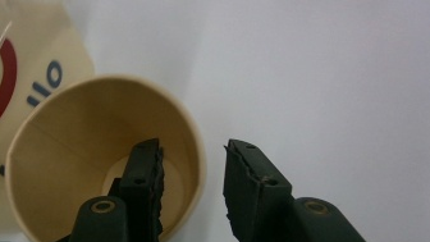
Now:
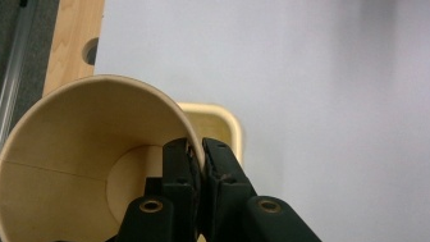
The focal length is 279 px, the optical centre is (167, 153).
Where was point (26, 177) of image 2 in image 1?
moved
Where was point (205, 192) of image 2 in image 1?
on the gripper
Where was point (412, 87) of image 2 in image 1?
out of view
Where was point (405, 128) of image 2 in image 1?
[402, 49]
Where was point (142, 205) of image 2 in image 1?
on the gripper
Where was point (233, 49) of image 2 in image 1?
out of view
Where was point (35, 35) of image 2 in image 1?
out of view
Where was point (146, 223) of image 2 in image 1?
on the gripper
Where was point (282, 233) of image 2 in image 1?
on the gripper
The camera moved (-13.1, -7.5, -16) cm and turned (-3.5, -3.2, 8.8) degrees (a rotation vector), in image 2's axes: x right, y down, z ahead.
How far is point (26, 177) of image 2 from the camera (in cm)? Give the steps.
In image 1: it moved, so can't triangulate
Depth by eye ≈ 12.8 cm
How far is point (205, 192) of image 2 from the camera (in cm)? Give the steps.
In image 1: it moves with the camera, so can't triangulate
Depth by eye ≈ 8.9 cm
